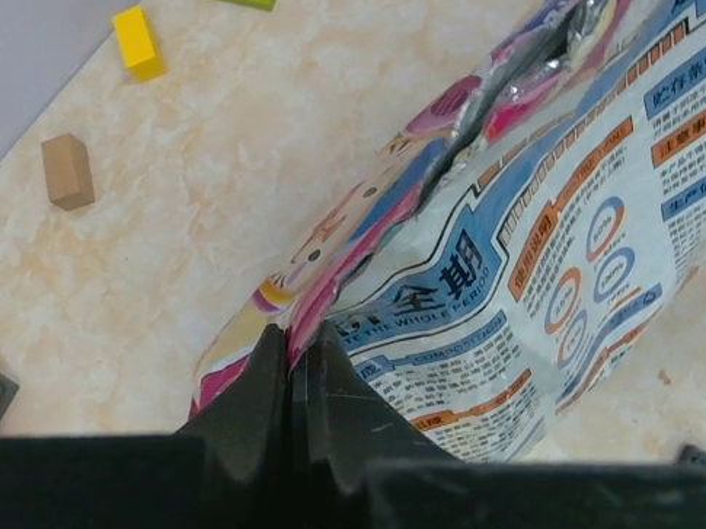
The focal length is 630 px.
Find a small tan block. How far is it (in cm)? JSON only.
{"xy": [66, 159], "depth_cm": 47.0}
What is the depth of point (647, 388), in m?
0.381
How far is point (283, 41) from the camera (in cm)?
48.7
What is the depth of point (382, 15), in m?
0.476
